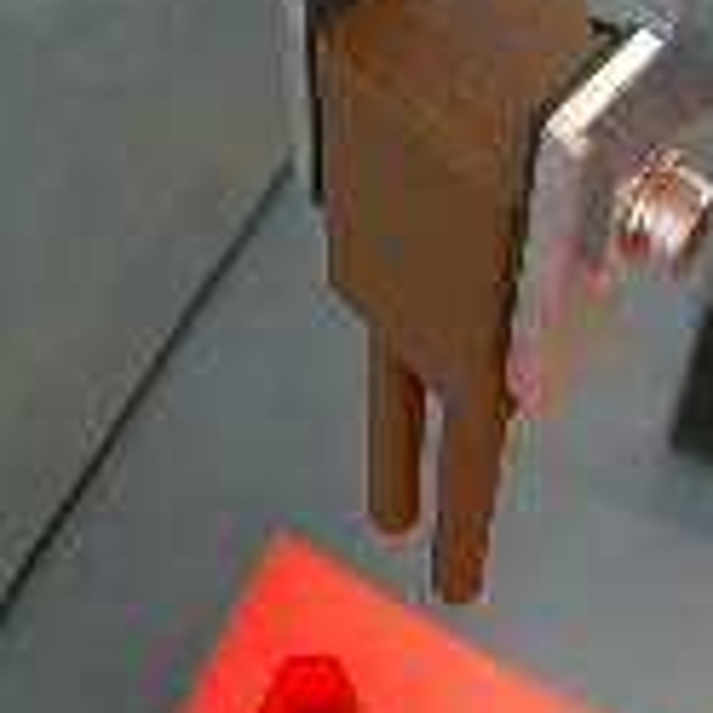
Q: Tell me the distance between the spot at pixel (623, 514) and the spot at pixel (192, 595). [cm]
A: 20.0
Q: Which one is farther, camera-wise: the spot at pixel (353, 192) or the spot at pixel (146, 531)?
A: spot at pixel (146, 531)
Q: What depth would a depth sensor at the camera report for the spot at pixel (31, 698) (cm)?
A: 38.5
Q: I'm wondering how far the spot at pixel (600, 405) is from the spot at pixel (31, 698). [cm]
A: 28.4
